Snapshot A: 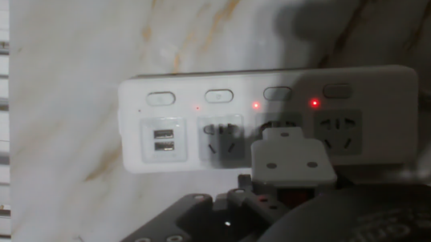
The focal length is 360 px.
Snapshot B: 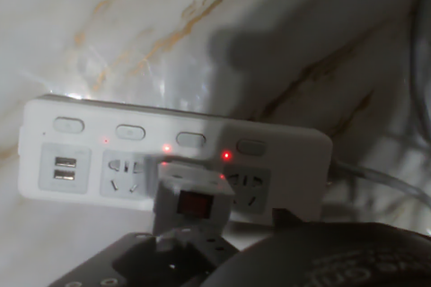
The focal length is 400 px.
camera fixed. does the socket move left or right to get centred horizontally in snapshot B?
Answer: right
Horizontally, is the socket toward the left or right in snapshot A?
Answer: right
